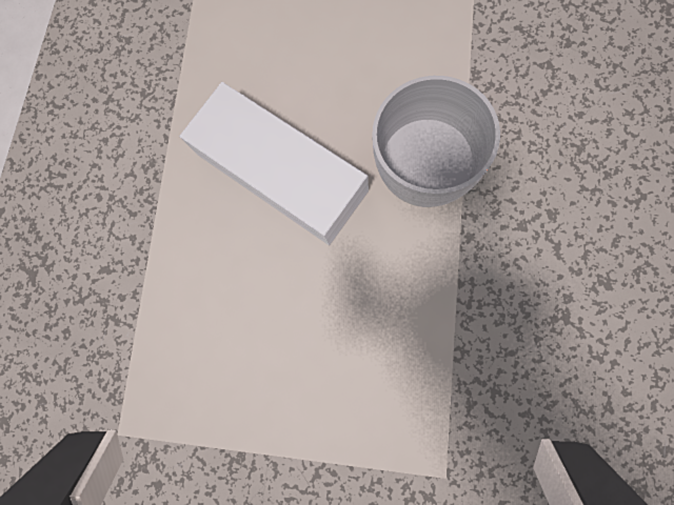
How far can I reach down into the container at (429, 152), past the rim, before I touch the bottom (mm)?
47
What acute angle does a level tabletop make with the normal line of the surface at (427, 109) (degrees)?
10
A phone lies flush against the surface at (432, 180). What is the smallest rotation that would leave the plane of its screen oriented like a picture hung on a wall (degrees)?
90
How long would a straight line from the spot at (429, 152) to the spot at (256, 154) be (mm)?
125
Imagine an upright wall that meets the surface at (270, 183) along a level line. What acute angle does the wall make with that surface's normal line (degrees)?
0
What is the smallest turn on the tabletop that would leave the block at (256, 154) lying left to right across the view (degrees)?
36
